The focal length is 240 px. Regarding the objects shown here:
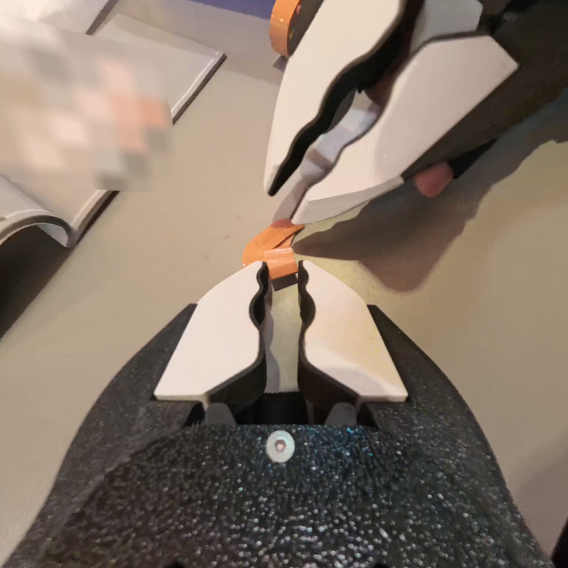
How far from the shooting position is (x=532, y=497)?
112 millimetres

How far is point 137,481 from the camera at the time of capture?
1.73 inches

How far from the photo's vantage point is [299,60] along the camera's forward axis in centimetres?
9.6

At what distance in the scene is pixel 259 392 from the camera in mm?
76

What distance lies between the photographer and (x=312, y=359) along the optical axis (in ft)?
0.24

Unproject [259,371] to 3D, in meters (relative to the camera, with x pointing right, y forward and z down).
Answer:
(-0.007, 0.072, 0.026)

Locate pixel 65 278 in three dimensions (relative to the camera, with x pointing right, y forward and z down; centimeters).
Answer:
(-15.3, 16.7, -0.4)

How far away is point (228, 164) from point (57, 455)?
0.698ft

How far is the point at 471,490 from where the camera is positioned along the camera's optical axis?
46 millimetres

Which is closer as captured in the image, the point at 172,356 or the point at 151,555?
the point at 151,555

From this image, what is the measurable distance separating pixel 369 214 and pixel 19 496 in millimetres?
266

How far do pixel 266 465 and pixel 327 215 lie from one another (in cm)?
10.2

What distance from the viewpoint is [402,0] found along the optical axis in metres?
0.08

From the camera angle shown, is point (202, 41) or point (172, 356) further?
point (202, 41)

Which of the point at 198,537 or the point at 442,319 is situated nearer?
the point at 198,537

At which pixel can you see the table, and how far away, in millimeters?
(123, 307), 157 millimeters

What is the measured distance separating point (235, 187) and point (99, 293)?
11.8cm

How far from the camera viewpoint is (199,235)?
164mm
